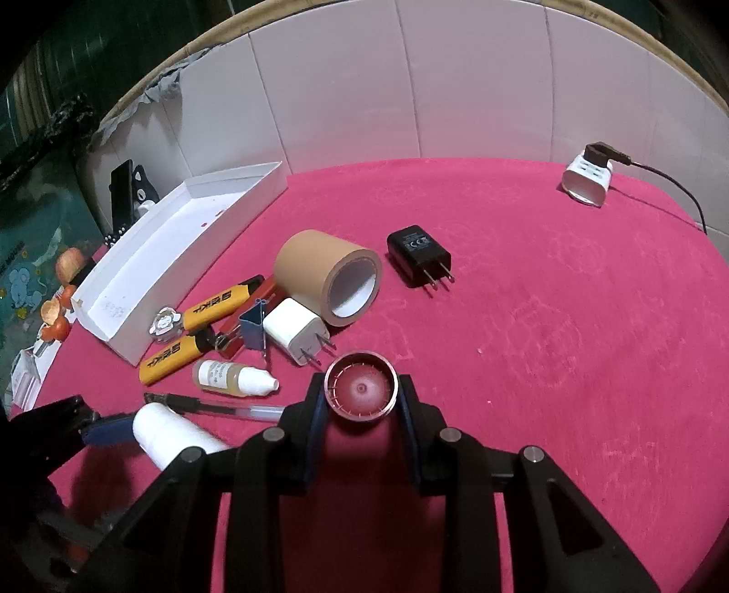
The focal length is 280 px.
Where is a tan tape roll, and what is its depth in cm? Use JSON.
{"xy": [325, 273], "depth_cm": 14.4}
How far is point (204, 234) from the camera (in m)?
0.237
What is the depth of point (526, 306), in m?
0.158
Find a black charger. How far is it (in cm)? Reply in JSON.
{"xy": [421, 258], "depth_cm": 17.5}
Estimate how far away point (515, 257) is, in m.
0.188
